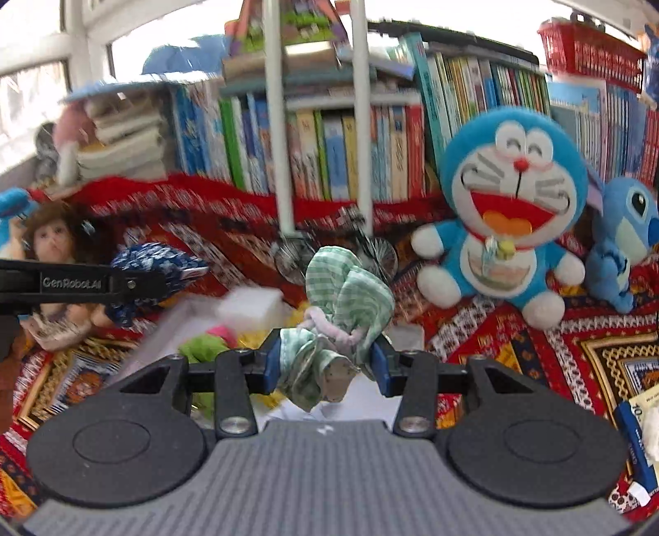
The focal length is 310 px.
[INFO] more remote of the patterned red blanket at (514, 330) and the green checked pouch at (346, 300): patterned red blanket
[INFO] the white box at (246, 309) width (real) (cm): 7.3
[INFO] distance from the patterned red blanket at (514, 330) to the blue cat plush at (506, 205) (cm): 15.3
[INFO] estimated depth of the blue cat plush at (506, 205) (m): 0.263
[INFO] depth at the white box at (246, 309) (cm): 30.2
